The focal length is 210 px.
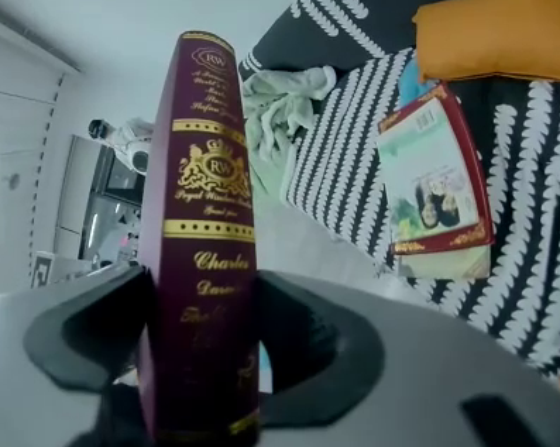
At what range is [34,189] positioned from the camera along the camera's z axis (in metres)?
1.903

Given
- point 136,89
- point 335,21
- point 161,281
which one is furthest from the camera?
point 136,89

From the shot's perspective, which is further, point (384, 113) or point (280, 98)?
point (280, 98)

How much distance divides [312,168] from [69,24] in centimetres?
203.1

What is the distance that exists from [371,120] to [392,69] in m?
0.171

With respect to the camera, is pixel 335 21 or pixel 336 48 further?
pixel 336 48

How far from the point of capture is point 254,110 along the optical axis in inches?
38.19

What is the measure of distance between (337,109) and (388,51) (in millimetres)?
257

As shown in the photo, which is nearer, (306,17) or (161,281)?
(161,281)

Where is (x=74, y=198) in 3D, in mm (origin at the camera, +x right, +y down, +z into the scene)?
(-3437, -257, 2510)

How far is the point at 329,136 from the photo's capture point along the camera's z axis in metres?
0.737

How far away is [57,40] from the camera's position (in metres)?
0.784

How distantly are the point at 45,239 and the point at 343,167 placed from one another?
15.079 feet

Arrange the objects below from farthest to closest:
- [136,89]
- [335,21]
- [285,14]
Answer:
[136,89], [285,14], [335,21]

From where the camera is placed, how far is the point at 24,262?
81.52 inches

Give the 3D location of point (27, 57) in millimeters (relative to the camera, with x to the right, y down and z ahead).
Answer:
(-2574, -1699, 719)

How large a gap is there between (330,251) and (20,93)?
11.170 ft

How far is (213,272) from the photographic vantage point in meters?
0.093

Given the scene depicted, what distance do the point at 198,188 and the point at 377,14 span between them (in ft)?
2.183

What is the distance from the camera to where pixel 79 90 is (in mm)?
1743

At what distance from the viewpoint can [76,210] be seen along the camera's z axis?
2624 millimetres

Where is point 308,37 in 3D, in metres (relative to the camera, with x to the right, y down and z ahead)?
(0.151, -0.631, 0.600)

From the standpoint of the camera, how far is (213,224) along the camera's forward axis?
94 millimetres
